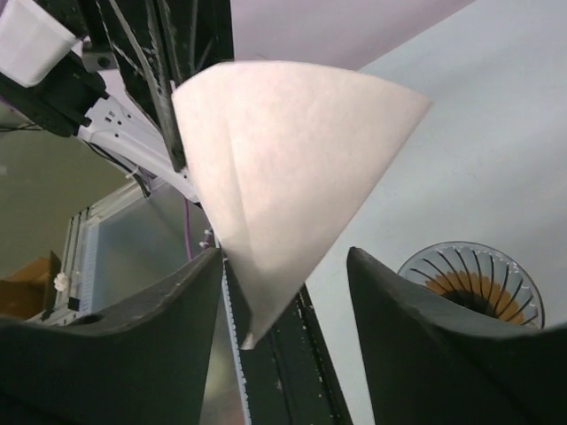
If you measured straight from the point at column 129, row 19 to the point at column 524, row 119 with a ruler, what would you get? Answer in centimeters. 59.7 centimeters
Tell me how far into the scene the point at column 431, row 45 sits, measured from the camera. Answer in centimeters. 70.3 centimeters
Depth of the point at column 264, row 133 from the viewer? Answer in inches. 4.4 inches
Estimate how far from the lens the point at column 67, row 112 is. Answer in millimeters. 442 millimeters
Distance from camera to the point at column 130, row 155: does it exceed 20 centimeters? yes
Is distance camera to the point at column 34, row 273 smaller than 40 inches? no
